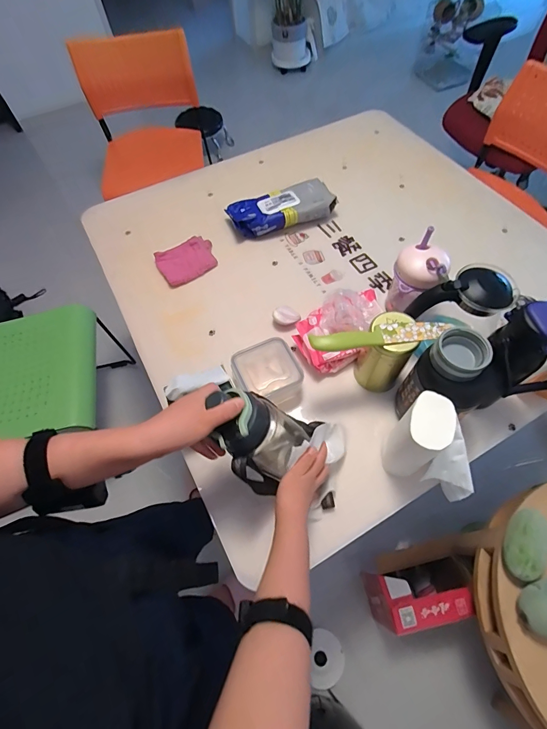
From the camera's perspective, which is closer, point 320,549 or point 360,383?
point 320,549

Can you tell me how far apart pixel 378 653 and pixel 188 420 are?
120.5 centimetres

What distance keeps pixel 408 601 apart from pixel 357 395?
1.962 feet

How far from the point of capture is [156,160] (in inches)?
66.24

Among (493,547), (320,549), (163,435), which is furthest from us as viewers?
(493,547)

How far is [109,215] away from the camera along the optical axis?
3.076 ft

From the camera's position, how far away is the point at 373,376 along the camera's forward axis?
0.64 metres

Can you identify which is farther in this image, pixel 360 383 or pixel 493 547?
pixel 493 547

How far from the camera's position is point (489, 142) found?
1.36 m

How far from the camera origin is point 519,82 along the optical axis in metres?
1.20

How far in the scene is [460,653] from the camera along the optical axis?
41.80 inches

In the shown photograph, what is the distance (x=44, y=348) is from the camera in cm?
115.8

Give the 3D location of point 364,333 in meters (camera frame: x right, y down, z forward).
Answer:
(0.143, -0.049, 0.565)

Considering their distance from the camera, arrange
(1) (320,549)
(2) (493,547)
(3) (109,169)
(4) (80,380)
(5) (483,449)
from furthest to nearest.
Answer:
(3) (109,169)
(4) (80,380)
(2) (493,547)
(5) (483,449)
(1) (320,549)

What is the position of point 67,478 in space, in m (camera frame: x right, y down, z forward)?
(-0.206, 0.113, 0.357)

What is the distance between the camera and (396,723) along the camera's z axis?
42.36 inches

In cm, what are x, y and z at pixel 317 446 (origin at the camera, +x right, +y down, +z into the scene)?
(6.7, 12.4, 54.1)

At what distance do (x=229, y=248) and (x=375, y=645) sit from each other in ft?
4.24

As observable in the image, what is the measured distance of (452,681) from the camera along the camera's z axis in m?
1.06

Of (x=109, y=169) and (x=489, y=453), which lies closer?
(x=489, y=453)

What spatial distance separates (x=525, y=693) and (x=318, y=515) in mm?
609

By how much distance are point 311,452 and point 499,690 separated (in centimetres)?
107.3

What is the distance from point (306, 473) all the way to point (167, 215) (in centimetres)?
76.8
